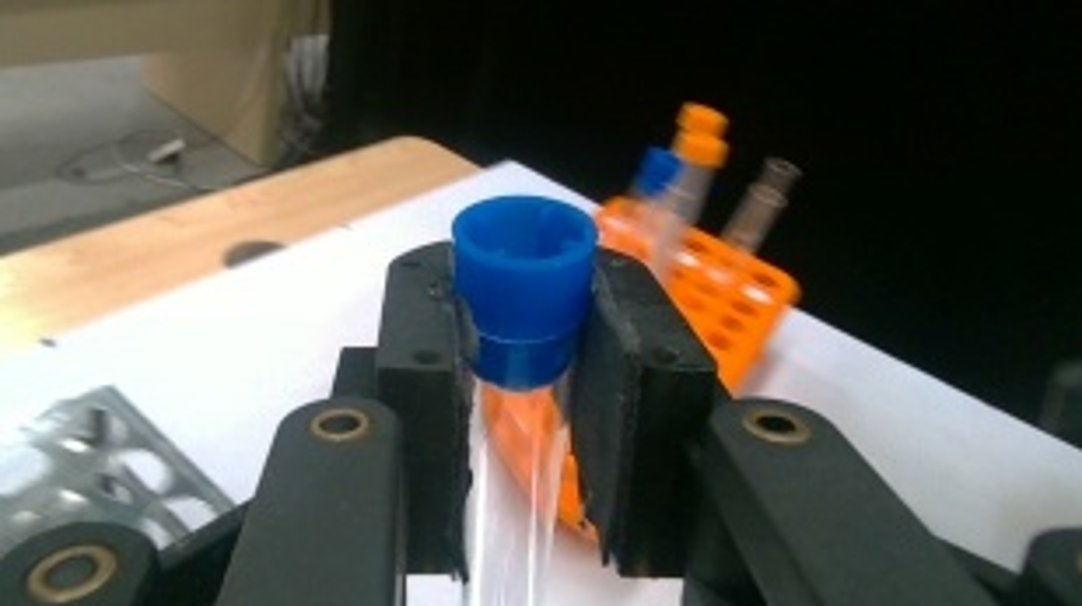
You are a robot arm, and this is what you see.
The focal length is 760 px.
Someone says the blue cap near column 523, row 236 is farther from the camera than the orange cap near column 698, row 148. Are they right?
No
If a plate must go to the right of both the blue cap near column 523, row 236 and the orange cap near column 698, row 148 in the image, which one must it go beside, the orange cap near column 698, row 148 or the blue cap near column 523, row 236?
The orange cap
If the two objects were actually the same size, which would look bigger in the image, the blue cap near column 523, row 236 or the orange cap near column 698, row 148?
The blue cap
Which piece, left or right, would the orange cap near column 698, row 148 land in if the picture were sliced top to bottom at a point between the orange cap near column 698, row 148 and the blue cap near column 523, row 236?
Right
